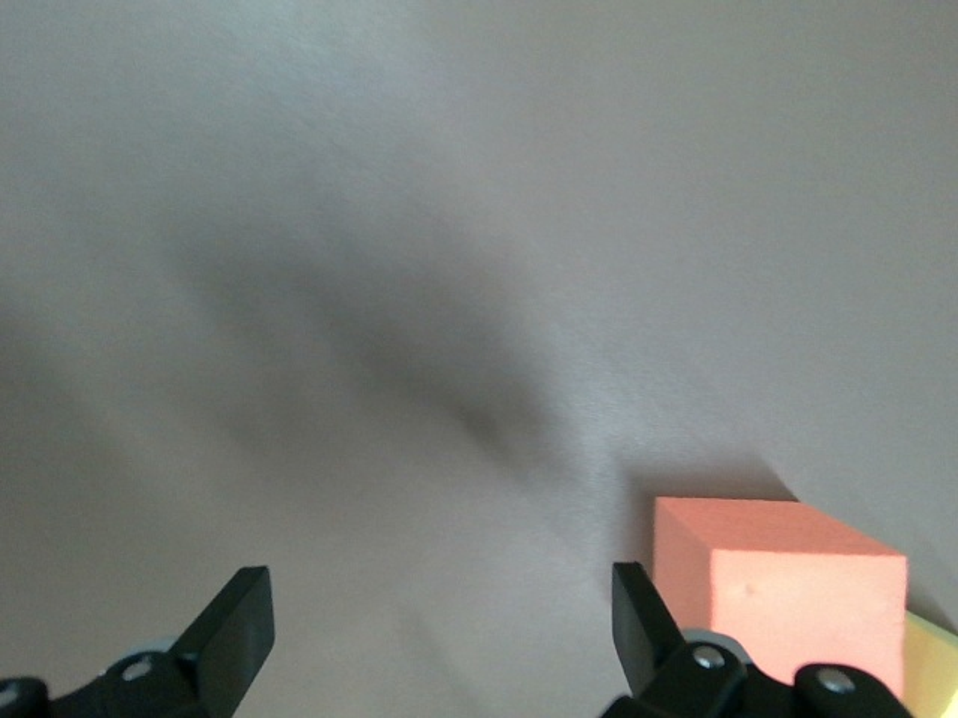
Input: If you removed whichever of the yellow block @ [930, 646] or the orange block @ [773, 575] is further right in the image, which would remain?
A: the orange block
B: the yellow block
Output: A
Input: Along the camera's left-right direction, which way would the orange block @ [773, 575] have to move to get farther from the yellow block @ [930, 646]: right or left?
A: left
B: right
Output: A
